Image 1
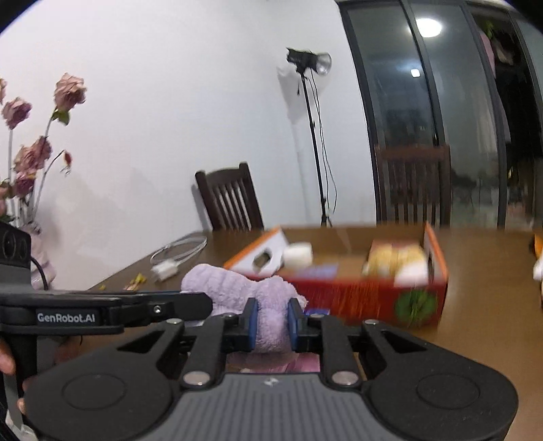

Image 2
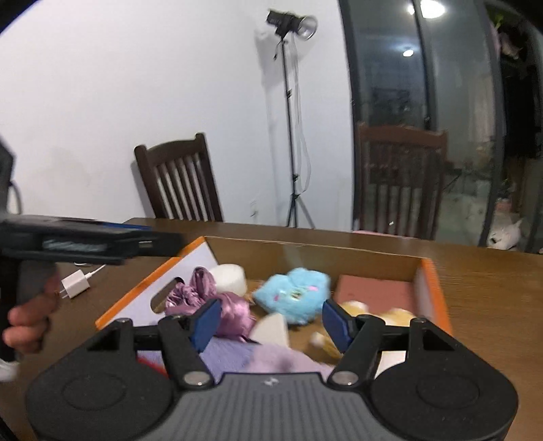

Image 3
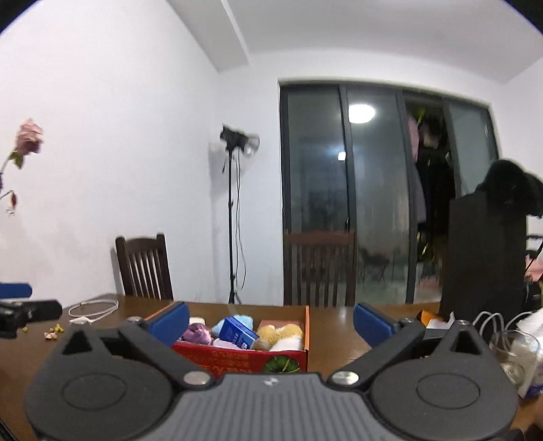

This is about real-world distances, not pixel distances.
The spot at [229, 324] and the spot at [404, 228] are two hundred four centimetres apart.
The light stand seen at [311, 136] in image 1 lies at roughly one hundred sixty-nine centimetres from the camera.
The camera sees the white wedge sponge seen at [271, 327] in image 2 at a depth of twenty-six centimetres.
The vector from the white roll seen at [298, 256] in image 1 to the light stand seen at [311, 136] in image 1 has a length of one hundred forty-five centimetres.
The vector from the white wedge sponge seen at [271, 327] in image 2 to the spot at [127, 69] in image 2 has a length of ninety-one centimetres.
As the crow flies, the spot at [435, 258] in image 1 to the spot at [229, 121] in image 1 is one hundred eighteen centimetres.
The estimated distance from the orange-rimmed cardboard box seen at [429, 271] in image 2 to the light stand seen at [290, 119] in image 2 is one hundred forty-six centimetres.
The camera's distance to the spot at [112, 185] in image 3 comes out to ninety-one centimetres.
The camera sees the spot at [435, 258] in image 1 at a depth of thirty-one centimetres.
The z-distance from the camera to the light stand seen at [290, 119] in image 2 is one hundred forty-five centimetres.
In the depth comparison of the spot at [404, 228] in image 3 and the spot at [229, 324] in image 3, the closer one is the spot at [229, 324] in image 3.
